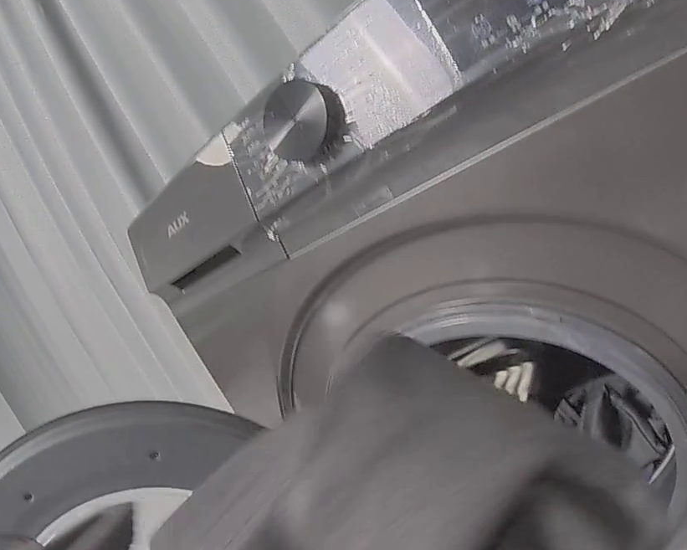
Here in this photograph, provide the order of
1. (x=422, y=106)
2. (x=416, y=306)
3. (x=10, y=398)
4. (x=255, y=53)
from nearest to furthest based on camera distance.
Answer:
(x=422, y=106) → (x=416, y=306) → (x=255, y=53) → (x=10, y=398)

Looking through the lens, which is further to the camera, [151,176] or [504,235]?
[151,176]

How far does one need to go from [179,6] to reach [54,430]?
1028 mm

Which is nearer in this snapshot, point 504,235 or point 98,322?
point 504,235

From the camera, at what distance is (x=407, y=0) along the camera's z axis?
0.787 ft

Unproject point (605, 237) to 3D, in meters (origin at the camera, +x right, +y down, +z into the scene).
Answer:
(0.157, -0.022, 0.246)

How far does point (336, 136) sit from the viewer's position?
0.287 meters

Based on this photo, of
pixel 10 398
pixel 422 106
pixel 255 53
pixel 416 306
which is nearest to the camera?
pixel 422 106

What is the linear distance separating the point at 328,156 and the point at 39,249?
1.811 m

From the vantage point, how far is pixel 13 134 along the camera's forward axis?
1.377 metres

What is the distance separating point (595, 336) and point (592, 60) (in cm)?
16.8

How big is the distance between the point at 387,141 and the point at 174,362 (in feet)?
4.237

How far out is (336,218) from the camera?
1.056ft

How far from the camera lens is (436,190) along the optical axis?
11.00 inches

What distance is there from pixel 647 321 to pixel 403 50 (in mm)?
228

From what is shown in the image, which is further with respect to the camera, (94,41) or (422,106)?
(94,41)

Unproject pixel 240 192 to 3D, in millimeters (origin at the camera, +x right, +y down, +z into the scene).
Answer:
(-84, -69, 351)

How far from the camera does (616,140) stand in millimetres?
218

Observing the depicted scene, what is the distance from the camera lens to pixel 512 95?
0.760 ft

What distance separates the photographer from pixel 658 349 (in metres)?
0.259

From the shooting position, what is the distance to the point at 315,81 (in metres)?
0.287

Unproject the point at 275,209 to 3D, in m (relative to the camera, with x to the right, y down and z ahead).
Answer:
(-0.052, -0.051, 0.335)

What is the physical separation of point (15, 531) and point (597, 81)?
561 mm
